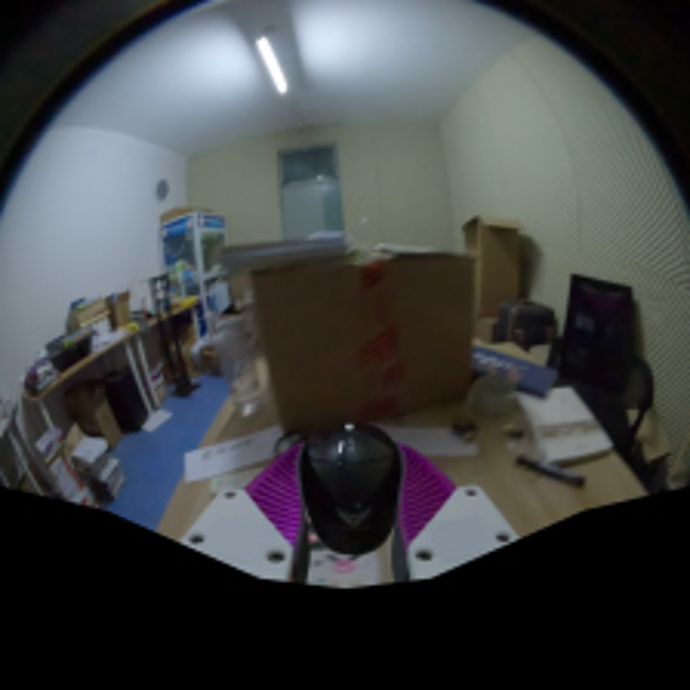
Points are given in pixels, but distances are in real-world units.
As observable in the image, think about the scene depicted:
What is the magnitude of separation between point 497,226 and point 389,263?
1828 millimetres

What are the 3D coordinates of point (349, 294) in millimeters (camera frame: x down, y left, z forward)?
(-82, -7, 437)

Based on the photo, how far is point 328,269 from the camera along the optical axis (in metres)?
0.421

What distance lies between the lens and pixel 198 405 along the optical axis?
6.616ft

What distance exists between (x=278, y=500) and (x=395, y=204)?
3.824m

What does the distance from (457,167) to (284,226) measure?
249.3 centimetres

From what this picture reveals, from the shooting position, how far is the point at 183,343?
260.9cm

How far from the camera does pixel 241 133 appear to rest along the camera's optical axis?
2806 millimetres

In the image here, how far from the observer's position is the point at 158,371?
7.371 ft

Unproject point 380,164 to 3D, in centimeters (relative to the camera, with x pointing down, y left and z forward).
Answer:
(-247.1, -48.0, 309.1)

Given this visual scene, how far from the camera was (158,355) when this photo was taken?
8.249ft

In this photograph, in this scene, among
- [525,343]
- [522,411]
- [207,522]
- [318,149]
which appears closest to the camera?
[207,522]

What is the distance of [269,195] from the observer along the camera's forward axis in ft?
10.793

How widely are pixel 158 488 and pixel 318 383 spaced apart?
4.618 feet

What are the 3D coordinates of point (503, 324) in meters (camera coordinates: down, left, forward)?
(-0.140, -1.141, 1.706)

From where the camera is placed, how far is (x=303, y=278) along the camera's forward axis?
41.9 cm

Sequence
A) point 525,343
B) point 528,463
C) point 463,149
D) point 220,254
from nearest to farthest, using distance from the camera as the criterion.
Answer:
point 528,463, point 220,254, point 525,343, point 463,149

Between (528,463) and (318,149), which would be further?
(318,149)

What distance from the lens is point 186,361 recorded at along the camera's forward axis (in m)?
2.468

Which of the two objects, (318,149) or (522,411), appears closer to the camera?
(522,411)

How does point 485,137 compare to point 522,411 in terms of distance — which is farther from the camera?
point 485,137

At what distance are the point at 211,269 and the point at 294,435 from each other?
3.325 metres

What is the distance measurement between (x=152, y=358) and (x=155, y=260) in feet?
4.240
